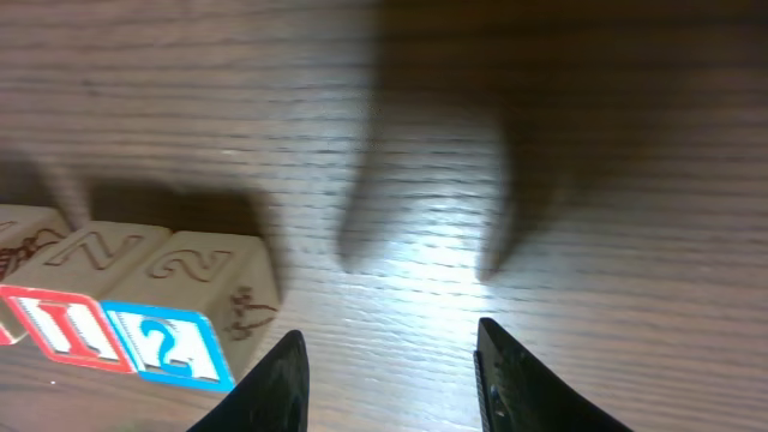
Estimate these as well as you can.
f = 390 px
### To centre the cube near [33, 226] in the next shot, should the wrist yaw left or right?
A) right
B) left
B

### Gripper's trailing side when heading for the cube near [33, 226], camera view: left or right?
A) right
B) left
A

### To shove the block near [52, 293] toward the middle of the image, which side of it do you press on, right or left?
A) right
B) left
B

